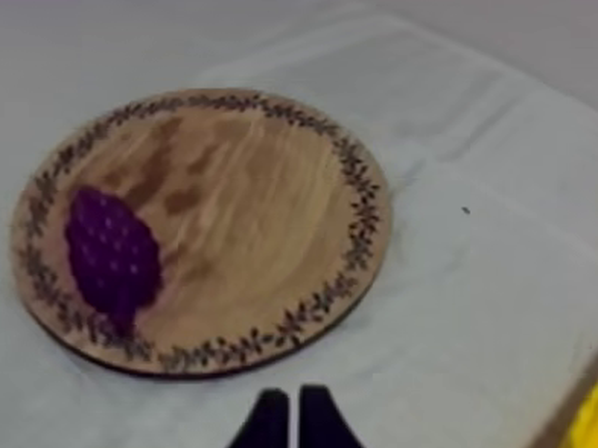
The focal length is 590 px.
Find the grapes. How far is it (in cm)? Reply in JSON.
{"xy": [113, 258], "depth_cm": 36.4}
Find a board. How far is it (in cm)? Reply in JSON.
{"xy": [245, 183], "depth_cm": 47.5}
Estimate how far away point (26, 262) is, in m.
0.407
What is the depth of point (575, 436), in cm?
24.6
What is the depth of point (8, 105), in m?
0.532
